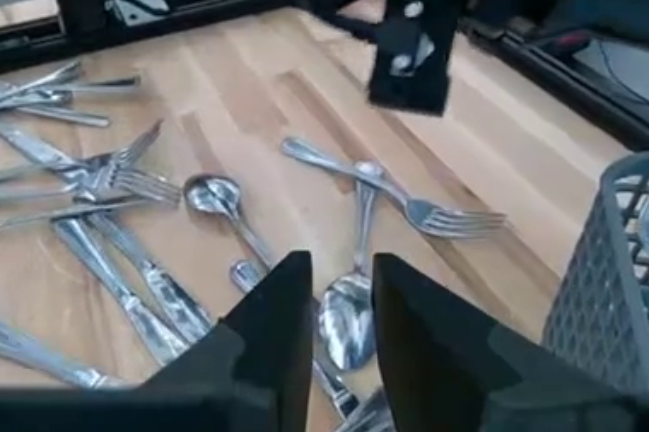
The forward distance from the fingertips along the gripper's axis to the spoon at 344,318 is 18.7 cm.
